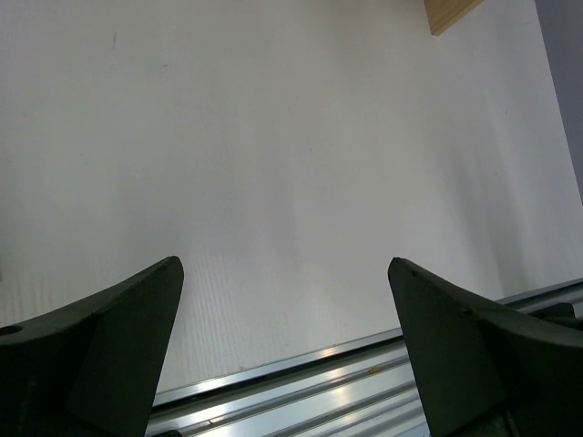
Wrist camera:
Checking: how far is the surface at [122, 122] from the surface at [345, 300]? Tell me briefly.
28.2cm or so.
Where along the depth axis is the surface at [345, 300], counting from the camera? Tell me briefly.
Roughly 38.7cm from the viewpoint.
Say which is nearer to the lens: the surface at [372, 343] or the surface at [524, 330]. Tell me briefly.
The surface at [524, 330] is nearer the lens.
